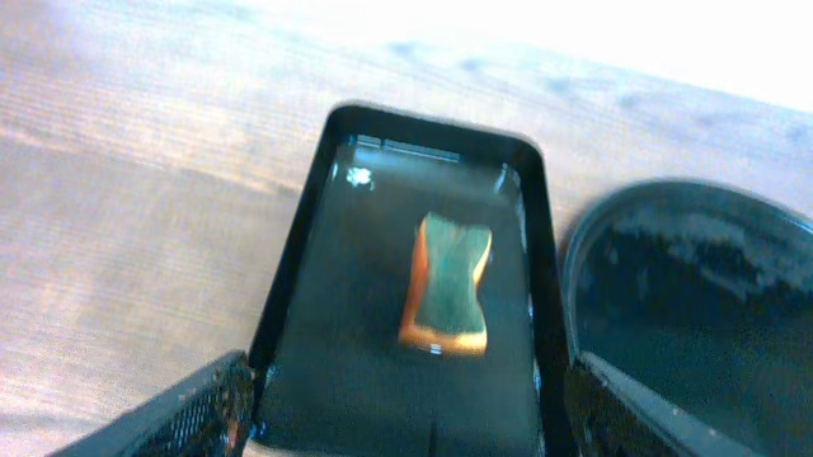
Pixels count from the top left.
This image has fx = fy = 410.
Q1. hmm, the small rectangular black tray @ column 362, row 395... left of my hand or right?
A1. Easy: left.

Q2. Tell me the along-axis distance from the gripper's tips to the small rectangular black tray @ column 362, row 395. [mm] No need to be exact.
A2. Around 111 mm to go.

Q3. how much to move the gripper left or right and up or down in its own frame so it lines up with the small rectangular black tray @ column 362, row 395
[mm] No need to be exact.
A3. You'd move 28 mm to the left and 130 mm down.

